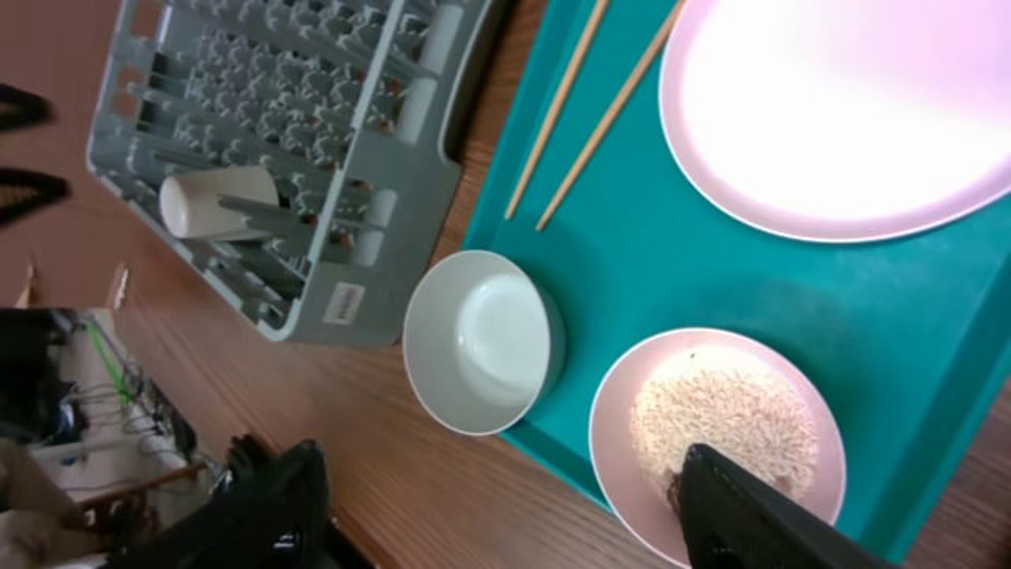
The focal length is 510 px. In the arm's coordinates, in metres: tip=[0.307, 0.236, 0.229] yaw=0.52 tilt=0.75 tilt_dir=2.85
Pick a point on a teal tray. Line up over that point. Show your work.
Teal tray: at (882, 313)
Where the gripper would land: (721, 376)
Error right in the image ≈ 0.074 m
Error up in the image ≈ 0.035 m
Image right, in the arm's axes = (cos(yaw), sin(yaw)) = (cos(0.52), sin(0.52)) = (0.868, 0.497)
Image up, in the arm's axes = (-sin(yaw), cos(yaw)) = (-0.497, 0.868)
Move = error right × image right + error up × image up = 0.074 × (0.868, 0.497) + 0.035 × (-0.497, 0.868) = (0.047, 0.067) m
New position = tip + move = (0.307, 0.236) + (0.047, 0.067) = (0.354, 0.303) m
Length of the move = √(0.047² + 0.067²) = 0.082 m
Lined up to begin with (within 0.02 m)? 0.082 ≥ 0.02, so no
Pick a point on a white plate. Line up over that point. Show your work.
White plate: at (838, 100)
Where the gripper would land: (721, 376)
Error right in the image ≈ 0.060 m
Error up in the image ≈ 0.145 m
Image right, in the arm's axes = (cos(yaw), sin(yaw)) = (cos(0.52), sin(0.52)) = (0.868, 0.497)
Image up, in the arm's axes = (-sin(yaw), cos(yaw)) = (-0.497, 0.868)
Move = error right × image right + error up × image up = 0.060 × (0.868, 0.497) + 0.145 × (-0.497, 0.868) = (-0.020, 0.156) m
New position = tip + move = (0.307, 0.236) + (-0.020, 0.156) = (0.287, 0.392) m
Length of the move = √((-0.020)² + 0.156²) = 0.157 m
Lined up to begin with (within 0.02 m)? 0.157 ≥ 0.02, so no
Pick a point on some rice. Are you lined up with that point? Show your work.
Rice: at (714, 400)
Where the gripper would land: (721, 376)
Error right in the image ≈ -0.004 m
Error up in the image ≈ -0.014 m
Image right, in the arm's axes = (cos(yaw), sin(yaw)) = (cos(0.52), sin(0.52)) = (0.868, 0.497)
Image up, in the arm's axes = (-sin(yaw), cos(yaw)) = (-0.497, 0.868)
Move = error right × image right + error up × image up = -0.004 × (0.868, 0.497) + (-0.014) × (-0.497, 0.868) = (0.003, -0.014) m
New position = tip + move = (0.307, 0.236) + (0.003, -0.014) = (0.310, 0.222) m
Length of the move = √(0.003² + (-0.014)²) = 0.014 m
Lined up (within 0.02 m)? 0.014 < 0.02, so yes
